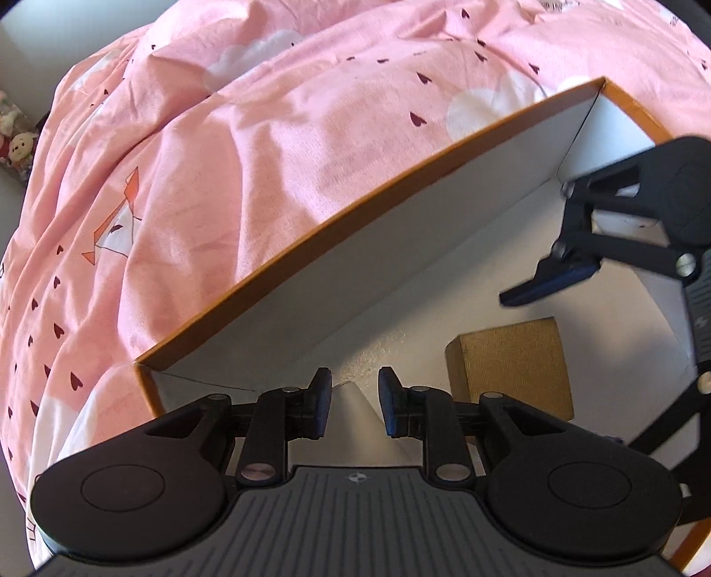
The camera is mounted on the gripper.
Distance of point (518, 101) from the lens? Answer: 9.5 inches
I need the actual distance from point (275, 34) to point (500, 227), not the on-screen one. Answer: 14.1 inches
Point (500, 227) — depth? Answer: 8.8 inches
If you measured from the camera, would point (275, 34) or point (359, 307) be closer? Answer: point (359, 307)
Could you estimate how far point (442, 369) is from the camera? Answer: 7.8 inches
